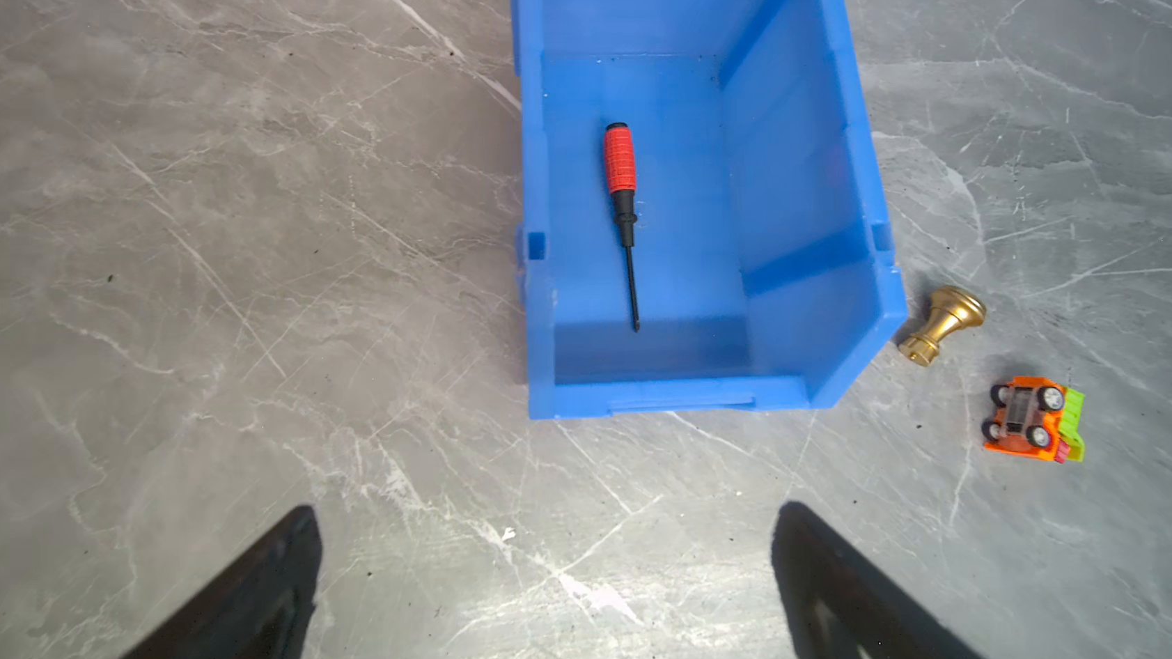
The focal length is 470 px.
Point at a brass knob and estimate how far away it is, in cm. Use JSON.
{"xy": [939, 323], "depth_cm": 29.1}
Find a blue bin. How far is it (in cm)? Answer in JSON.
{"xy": [533, 142], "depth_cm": 20.0}
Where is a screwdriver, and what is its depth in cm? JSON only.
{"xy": [620, 200], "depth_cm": 29.8}
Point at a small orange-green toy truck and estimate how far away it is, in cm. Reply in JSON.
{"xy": [1033, 422], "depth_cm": 27.3}
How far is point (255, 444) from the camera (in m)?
0.28
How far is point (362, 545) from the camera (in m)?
0.27
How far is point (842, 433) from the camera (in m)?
0.29
